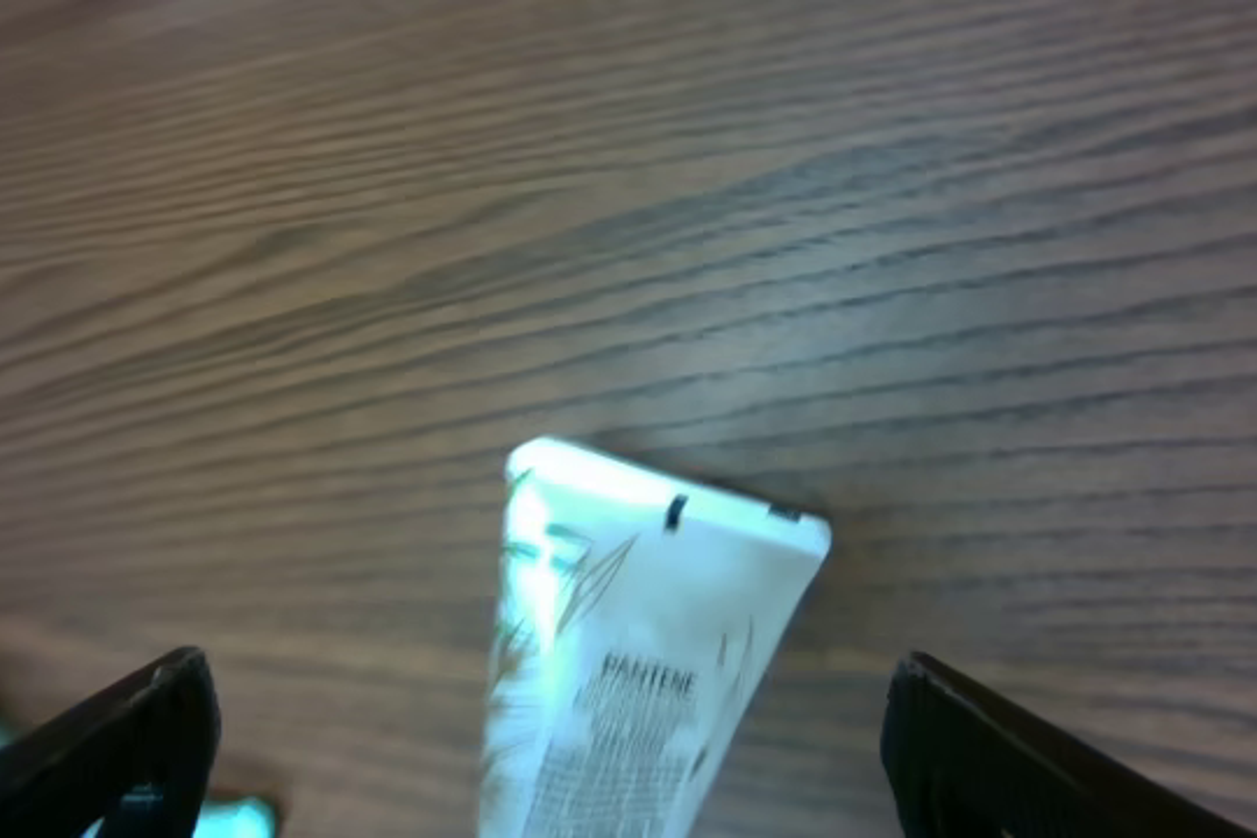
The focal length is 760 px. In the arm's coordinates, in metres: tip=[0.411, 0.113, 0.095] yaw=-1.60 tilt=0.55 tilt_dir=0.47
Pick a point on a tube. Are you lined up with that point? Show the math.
Tube: pixel (659, 569)
Spot straight below the gripper: (633, 601)
Error right in the image ≈ 0.005 m
Error up in the image ≈ 0.005 m
Image right, in the arm's axes = (cos(yaw), sin(yaw)) = (cos(-1.60), sin(-1.60)) = (-0.029, -1.000)
Image up, in the arm's axes = (-sin(yaw), cos(yaw)) = (1.000, -0.029)
Move = error right × image right + error up × image up = 0.005 × (-0.029, -1.000) + 0.005 × (1.000, -0.029) = (0.005, -0.005) m
Goal = tip + move = (0.411, 0.113) + (0.005, -0.005) = (0.416, 0.108) m
Length of the move = √(0.005² + (-0.005)²) = 0.007 m
Lined up (within 0.02 m)? 0.007 < 0.02, so yes
